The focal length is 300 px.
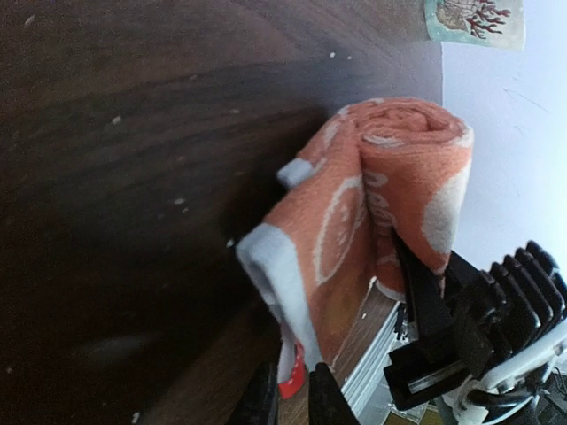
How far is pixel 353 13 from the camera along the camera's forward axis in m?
0.150

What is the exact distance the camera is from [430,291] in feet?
0.466

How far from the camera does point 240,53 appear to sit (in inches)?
3.57

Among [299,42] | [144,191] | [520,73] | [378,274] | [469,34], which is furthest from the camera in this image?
[520,73]

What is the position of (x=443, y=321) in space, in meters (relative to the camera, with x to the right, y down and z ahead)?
(0.077, 0.050, 0.131)

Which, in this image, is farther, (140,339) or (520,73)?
(520,73)

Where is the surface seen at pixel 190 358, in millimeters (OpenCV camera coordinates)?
(-36, 49, 96)

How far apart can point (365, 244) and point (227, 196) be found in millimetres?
85

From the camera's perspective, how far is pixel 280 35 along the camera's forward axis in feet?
0.342

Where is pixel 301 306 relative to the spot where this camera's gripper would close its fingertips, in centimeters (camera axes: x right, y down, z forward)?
(0.3, -2.3, 0.8)

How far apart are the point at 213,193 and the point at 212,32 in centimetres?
5.3

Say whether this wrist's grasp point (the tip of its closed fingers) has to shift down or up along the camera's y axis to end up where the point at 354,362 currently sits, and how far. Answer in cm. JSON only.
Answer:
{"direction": "down", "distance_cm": 8.9}

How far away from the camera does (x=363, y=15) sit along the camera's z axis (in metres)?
0.163

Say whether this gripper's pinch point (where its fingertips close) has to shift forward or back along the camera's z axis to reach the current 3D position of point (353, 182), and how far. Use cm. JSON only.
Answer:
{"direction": "forward", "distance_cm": 2.8}

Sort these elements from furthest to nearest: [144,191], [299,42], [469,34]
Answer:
1. [469,34]
2. [299,42]
3. [144,191]

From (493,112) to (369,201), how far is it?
1.727 feet

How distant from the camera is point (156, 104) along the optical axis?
0.232 feet

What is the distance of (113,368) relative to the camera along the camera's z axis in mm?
71

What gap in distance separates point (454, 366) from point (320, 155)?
125 millimetres

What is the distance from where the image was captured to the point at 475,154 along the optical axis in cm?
51.5

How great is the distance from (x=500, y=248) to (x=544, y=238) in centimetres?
10.5

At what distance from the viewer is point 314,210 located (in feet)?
0.328

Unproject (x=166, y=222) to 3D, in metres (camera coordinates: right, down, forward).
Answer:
(-0.036, 0.000, 0.082)

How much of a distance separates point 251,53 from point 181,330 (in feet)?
0.326

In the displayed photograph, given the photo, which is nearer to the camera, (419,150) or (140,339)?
(140,339)

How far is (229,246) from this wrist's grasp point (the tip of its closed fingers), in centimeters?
5.1
